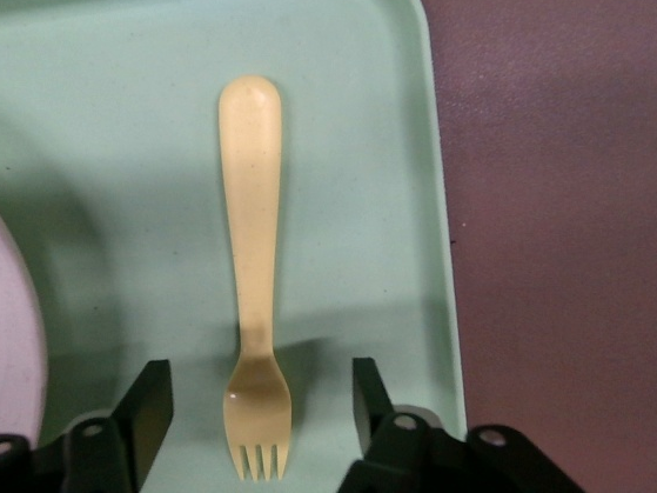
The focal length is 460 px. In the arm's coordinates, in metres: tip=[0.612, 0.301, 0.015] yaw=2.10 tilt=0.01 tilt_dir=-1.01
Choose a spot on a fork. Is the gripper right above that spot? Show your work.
Fork: at (256, 395)
Spot straight below the gripper: (263, 371)
Offset right in the picture ≈ -0.002 m
Offset up in the picture ≈ -0.009 m
Picture right, in the arm's axes = (cos(yaw), sin(yaw)) = (cos(2.10), sin(2.10)) = (-0.505, 0.863)
Picture up, in the arm's axes = (-sin(yaw), cos(yaw)) = (-0.863, -0.505)
Move = offset right × picture right + offset up × picture up = -0.002 × (-0.505, 0.863) + (-0.009) × (-0.863, -0.505) = (0.009, 0.003) m
New position = tip + move = (0.612, 0.301) + (0.009, 0.003) = (0.621, 0.304) m
Distance to move = √(0.009² + 0.003²) = 0.009 m
Lined up (within 0.02 m)? 0.009 < 0.02, so yes
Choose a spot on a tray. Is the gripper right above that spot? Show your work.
Tray: at (68, 90)
Spot straight below the gripper: (263, 371)
Offset right in the picture ≈ -0.067 m
Offset up in the picture ≈ 0.104 m
Picture right, in the arm's axes = (cos(yaw), sin(yaw)) = (cos(2.10), sin(2.10)) = (-0.505, 0.863)
Picture up, in the arm's axes = (-sin(yaw), cos(yaw)) = (-0.863, -0.505)
Move = offset right × picture right + offset up × picture up = -0.067 × (-0.505, 0.863) + 0.104 × (-0.863, -0.505) = (-0.056, -0.110) m
New position = tip + move = (0.612, 0.301) + (-0.056, -0.110) = (0.556, 0.191) m
Distance to move = √((-0.056)² + (-0.110)²) = 0.123 m
Lined up (within 0.02 m)? 0.123 ≥ 0.02, so no
